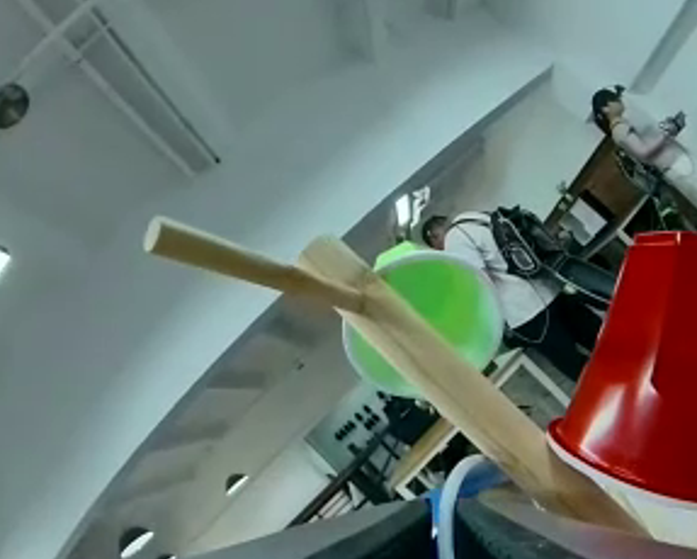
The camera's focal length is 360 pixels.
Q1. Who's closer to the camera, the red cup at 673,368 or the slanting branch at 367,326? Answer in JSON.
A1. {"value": "red cup"}

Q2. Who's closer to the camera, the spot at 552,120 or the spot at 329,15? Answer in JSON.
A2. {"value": "spot at 329,15"}

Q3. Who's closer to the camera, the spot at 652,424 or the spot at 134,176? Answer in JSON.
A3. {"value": "spot at 652,424"}

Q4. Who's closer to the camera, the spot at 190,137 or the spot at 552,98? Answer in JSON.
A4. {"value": "spot at 190,137"}

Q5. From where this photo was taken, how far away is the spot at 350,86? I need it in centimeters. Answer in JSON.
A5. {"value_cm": 303}

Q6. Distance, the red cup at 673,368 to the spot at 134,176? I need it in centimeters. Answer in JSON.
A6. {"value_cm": 321}

